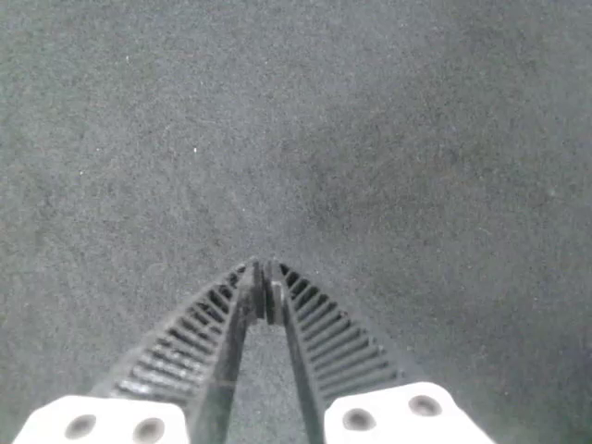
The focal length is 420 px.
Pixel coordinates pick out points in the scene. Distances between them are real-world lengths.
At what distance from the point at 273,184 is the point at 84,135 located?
0.081 metres

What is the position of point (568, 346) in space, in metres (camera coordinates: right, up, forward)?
(0.101, -0.048, 0.153)

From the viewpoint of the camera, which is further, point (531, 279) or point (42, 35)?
point (42, 35)

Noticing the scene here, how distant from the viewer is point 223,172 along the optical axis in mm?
168

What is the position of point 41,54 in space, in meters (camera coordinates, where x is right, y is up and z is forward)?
(-0.106, 0.068, 0.178)

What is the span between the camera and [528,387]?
0.154 meters

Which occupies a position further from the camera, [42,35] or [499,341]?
[42,35]

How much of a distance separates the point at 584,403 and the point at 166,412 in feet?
0.508

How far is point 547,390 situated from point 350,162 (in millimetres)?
111

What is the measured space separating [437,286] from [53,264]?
15.3 centimetres

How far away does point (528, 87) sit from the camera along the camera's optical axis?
0.521 ft

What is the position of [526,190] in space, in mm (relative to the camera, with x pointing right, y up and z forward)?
(88, 9, 157)

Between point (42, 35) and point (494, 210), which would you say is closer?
point (494, 210)

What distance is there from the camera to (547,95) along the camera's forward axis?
0.158 m

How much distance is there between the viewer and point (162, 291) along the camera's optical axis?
0.550 feet

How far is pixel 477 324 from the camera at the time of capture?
0.156m

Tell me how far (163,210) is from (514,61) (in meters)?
0.148

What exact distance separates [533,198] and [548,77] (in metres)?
0.046

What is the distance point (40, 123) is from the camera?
177mm

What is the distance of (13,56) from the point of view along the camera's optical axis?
7.06 inches

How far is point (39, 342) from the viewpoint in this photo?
0.563ft
